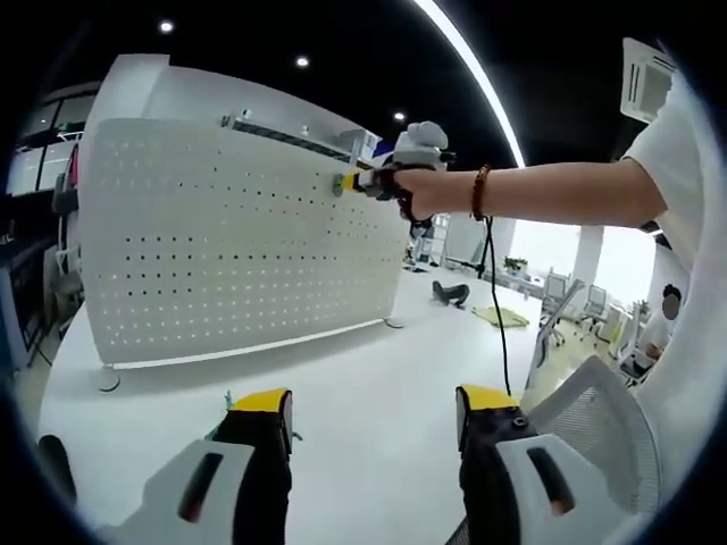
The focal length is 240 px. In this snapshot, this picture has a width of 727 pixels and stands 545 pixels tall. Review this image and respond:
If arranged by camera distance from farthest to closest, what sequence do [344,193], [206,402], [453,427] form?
[344,193] → [453,427] → [206,402]

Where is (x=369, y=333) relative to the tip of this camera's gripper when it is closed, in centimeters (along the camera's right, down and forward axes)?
(0.3, 8.7, 46.4)

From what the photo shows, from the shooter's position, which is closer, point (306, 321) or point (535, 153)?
point (306, 321)

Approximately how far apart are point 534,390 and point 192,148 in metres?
2.455

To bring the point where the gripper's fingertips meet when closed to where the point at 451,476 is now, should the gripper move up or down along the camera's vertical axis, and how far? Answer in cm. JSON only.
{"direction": "down", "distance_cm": 19.2}

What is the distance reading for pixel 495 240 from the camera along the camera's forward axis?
4.938m

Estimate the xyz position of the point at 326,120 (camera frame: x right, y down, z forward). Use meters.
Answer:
(-0.599, -2.197, 2.806)

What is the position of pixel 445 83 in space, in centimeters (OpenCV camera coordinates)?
(94.1, -239.5, 212.2)

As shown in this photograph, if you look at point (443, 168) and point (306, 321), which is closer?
point (443, 168)

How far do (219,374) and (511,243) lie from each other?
572.8 centimetres

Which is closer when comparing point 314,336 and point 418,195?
point 418,195

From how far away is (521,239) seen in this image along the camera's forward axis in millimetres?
4608

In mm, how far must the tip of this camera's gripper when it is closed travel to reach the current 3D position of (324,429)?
212

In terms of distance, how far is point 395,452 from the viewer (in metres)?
0.244

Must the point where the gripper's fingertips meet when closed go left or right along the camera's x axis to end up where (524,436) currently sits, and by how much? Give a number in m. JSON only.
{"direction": "right", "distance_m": 0.058}

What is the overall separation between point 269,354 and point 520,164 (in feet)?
13.805

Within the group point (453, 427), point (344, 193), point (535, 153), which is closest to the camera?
point (453, 427)

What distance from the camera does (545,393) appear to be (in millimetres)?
1519

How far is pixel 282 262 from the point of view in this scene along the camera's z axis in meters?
0.400

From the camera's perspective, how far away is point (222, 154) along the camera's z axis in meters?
0.265

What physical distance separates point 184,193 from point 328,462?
39.0cm

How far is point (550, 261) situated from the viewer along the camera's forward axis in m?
4.185

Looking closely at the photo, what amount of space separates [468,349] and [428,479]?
42.9cm

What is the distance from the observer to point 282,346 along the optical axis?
1.442ft

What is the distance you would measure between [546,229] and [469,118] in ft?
10.255

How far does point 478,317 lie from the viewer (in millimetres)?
878

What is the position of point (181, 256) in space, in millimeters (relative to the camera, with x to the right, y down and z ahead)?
(-270, -31, 266)
